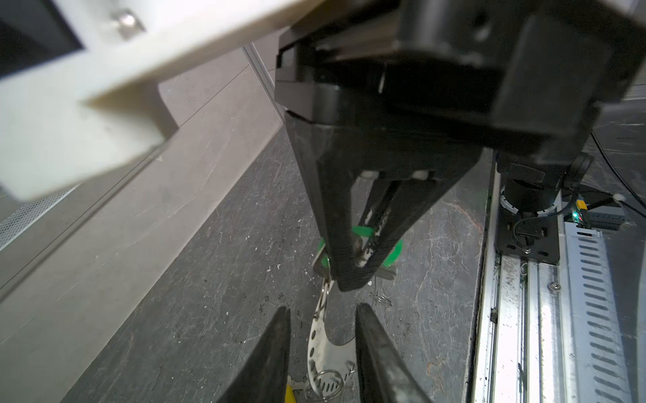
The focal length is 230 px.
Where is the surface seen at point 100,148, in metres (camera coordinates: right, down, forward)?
(-0.048, -0.008, 0.049)

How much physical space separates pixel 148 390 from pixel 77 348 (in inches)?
10.08

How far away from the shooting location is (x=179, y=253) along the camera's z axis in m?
0.66

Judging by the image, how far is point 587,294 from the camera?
0.921ft

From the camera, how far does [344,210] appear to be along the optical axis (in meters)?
0.08

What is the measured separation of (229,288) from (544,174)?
595 mm

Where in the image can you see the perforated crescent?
(316,345)

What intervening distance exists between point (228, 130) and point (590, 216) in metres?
0.87

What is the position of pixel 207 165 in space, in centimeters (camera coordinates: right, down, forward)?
(-37.1, -7.5, 72.5)

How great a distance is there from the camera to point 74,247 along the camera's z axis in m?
0.51

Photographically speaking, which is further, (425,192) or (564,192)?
(564,192)

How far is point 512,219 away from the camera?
1.180 ft

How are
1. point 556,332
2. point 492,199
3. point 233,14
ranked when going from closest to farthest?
point 233,14 → point 556,332 → point 492,199

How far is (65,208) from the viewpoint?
492 mm

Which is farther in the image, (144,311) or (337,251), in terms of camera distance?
(144,311)

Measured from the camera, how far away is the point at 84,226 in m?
0.52

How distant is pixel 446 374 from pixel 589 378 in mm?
138

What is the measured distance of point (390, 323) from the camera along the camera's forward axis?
344 millimetres
